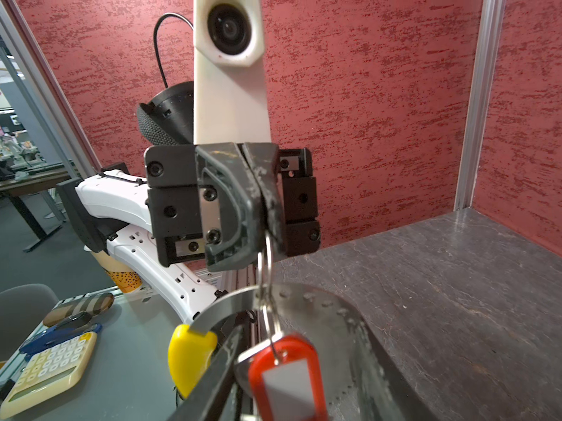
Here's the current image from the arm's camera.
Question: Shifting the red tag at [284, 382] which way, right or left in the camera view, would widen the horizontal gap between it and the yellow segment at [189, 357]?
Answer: right

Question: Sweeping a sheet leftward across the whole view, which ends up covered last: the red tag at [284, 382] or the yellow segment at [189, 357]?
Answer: the yellow segment

